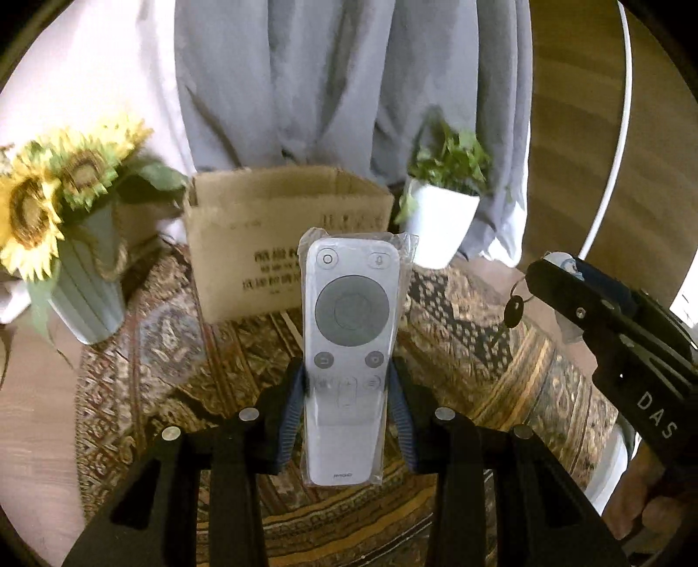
What depth would a depth sensor at the camera report for pixel <307, 268>?
A) 16.4 centimetres
B) 28.1 centimetres
C) 9.6 centimetres
C
how far away is pixel <538, 284> from the camera in this shot
A) 5.1 centimetres
B) 21.7 centimetres
C) 10.5 centimetres
C
Where along the depth axis is pixel <528, 218>, counting from the camera?
A) 84.3 centimetres
B) 50.5 centimetres
B
distance from camera to pixel <422, 146>?
A) 72.7 centimetres
B) 48.6 centimetres
B
